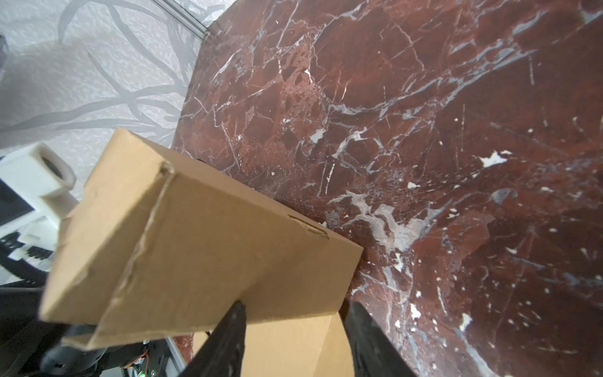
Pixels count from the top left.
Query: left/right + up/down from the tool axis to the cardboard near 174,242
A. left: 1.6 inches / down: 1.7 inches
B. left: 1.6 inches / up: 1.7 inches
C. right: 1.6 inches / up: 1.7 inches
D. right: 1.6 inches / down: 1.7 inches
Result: B. left: 1.6 inches / up: 1.7 inches
